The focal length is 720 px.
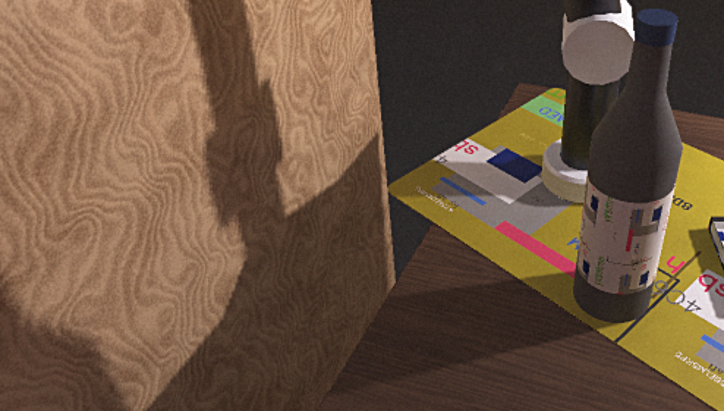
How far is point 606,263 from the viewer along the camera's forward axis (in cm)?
64.1

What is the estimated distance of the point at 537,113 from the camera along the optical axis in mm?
972

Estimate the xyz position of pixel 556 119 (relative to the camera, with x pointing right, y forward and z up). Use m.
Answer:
(0.264, 0.957, 0.116)

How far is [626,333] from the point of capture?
671 millimetres

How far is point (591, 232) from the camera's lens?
63.7 cm

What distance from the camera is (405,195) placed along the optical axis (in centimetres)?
86.2

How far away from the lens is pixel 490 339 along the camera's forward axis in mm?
685

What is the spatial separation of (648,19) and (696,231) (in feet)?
1.107

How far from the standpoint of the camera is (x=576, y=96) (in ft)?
2.484

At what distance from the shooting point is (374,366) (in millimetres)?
677

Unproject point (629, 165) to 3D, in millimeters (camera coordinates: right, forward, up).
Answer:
(217, 567, 32)

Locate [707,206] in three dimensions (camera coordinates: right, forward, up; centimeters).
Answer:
(39.7, 79.5, -0.2)

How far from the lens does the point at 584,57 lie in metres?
0.709
